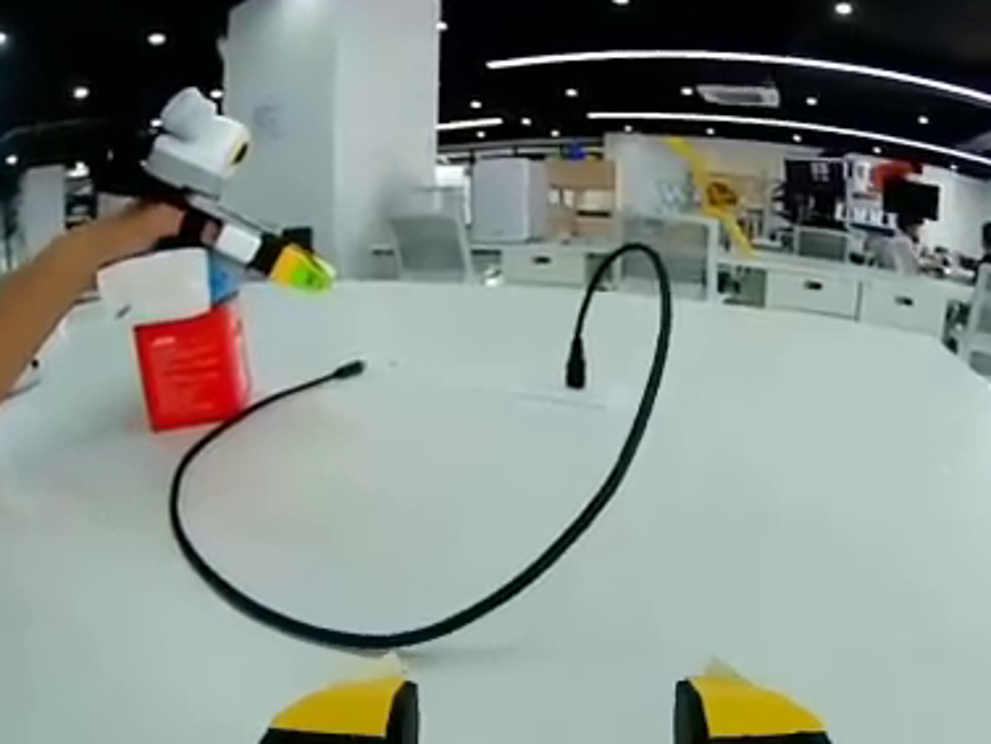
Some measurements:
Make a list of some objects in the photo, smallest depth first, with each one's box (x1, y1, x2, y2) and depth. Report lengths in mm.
- red box: [134, 297, 252, 431]; 384 mm
- white desk: [720, 250, 973, 337]; 2085 mm
- white office chair: [618, 210, 720, 300]; 2122 mm
- white office chair: [389, 213, 476, 284]; 2561 mm
- white office chair: [794, 226, 852, 263]; 3621 mm
- computer monitor: [783, 158, 846, 226]; 4072 mm
- computer monitor: [883, 179, 941, 221]; 4156 mm

